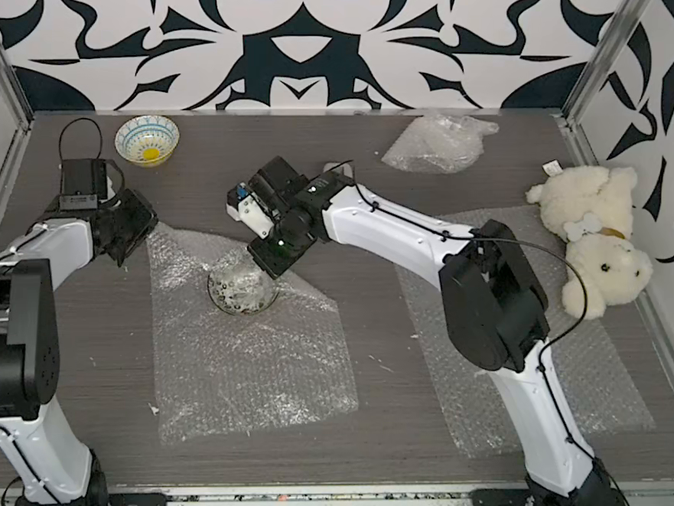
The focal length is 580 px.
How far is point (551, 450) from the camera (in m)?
0.626
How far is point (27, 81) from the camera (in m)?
1.206
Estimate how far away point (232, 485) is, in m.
0.787
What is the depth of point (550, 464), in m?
0.633
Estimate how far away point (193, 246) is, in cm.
95.7
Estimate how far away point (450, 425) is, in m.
0.829
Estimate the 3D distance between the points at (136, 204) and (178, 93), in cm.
41.4
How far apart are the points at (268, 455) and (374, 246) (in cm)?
36.5
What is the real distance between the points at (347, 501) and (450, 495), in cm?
14.0
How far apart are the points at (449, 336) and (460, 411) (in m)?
0.311
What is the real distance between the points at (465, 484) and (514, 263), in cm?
39.2
